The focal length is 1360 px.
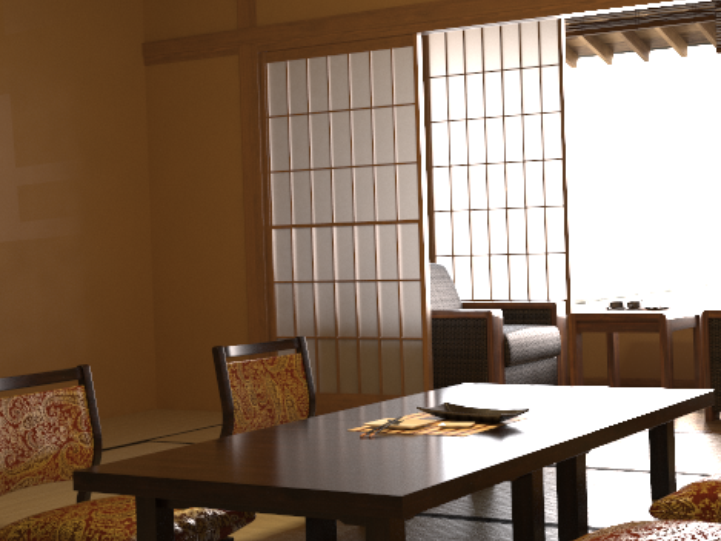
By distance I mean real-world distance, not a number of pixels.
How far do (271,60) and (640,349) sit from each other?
8.94 feet

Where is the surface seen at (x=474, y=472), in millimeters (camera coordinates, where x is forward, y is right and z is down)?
(3248, 272, 481)

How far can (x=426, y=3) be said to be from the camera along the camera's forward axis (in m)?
6.71

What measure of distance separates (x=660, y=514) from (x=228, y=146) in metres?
4.12

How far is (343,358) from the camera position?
10.3 meters

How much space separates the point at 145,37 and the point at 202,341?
1747mm

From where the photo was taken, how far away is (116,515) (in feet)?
13.0

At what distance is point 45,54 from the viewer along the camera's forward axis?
720 cm

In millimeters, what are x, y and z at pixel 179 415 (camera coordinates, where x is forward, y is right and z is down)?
(7487, -971, 782)

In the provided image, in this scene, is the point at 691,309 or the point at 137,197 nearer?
the point at 691,309

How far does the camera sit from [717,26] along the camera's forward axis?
302 inches

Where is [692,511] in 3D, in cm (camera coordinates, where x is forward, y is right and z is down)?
(390, 96, 70)

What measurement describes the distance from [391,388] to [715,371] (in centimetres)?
387

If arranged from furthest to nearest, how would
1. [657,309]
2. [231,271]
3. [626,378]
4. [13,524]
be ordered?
[626,378]
[231,271]
[657,309]
[13,524]

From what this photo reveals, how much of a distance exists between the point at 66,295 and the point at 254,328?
986 millimetres

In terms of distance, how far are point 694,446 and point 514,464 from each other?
2463mm

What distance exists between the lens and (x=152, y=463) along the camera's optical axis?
142 inches

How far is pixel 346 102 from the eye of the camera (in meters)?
10.9

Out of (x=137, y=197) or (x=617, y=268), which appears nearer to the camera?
(x=137, y=197)

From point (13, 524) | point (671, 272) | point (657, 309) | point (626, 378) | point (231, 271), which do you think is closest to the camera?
point (13, 524)

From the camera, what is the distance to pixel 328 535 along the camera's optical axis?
163 inches

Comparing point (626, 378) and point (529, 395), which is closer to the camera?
point (529, 395)

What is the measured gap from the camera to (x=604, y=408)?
4.29m
